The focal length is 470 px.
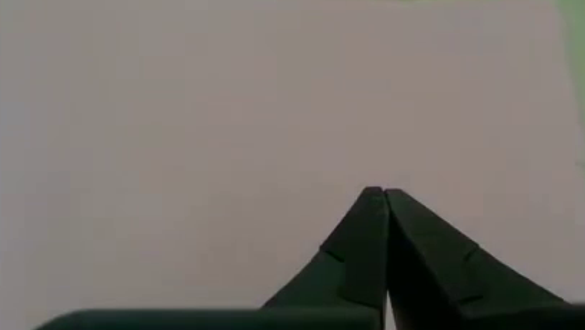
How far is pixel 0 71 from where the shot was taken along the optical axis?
0.208 metres

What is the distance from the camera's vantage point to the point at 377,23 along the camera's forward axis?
0.706ft

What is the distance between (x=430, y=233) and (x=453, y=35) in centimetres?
16.0

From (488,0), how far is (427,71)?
0.054 metres

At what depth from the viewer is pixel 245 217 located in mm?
187

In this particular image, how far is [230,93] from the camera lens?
204 millimetres

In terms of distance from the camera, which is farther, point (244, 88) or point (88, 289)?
point (244, 88)

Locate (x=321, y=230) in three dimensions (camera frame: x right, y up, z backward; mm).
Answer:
(12, -25, -184)

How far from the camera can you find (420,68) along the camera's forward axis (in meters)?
0.208

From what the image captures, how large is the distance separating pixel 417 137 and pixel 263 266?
0.083 metres

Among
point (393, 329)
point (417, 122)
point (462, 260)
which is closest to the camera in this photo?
point (462, 260)

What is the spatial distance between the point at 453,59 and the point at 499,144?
4.5 cm

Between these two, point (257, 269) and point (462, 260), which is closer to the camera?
point (462, 260)

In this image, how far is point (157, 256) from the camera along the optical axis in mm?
183

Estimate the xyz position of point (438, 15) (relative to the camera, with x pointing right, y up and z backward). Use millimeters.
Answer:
(70, 73, -217)

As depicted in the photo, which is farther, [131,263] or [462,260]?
[131,263]

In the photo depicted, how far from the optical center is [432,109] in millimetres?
201

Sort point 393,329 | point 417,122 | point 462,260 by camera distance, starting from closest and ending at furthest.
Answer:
point 462,260
point 393,329
point 417,122

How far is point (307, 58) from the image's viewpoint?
0.209 metres

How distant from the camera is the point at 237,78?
0.206 metres

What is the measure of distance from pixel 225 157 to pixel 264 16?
0.071 m

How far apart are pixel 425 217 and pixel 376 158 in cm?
10.7

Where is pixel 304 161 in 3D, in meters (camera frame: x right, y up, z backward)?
(0.005, 0.002, -0.194)
